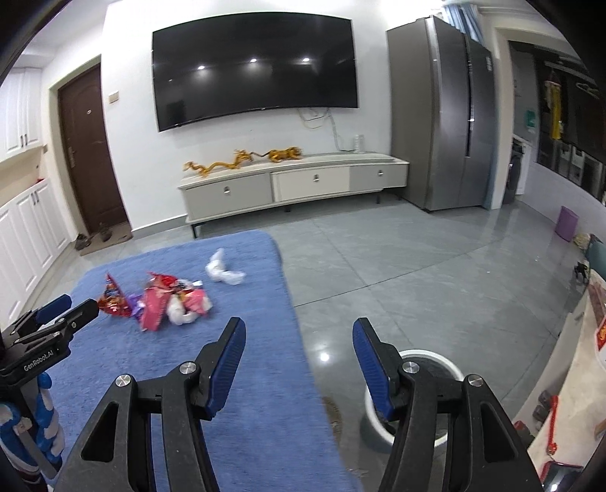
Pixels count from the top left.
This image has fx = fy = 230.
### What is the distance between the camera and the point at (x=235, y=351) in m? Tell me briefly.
The point at (x=235, y=351) sits 0.098 m from the camera.

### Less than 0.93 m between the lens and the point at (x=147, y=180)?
no

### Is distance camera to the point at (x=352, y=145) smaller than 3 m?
yes

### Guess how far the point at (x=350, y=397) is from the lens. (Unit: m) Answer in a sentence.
The point at (x=350, y=397) appears at a camera distance of 0.635 m.

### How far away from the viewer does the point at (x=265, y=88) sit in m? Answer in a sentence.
The camera is separated from the point at (x=265, y=88) by 1.313 m.

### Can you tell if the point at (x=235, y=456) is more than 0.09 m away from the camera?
yes

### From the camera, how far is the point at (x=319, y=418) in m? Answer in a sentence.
From the viewpoint of this photo, the point at (x=319, y=418) is 0.211 m away.

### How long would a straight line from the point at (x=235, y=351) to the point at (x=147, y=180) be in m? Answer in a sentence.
A straight line from the point at (x=235, y=351) to the point at (x=147, y=180) would be 1.919 m long.

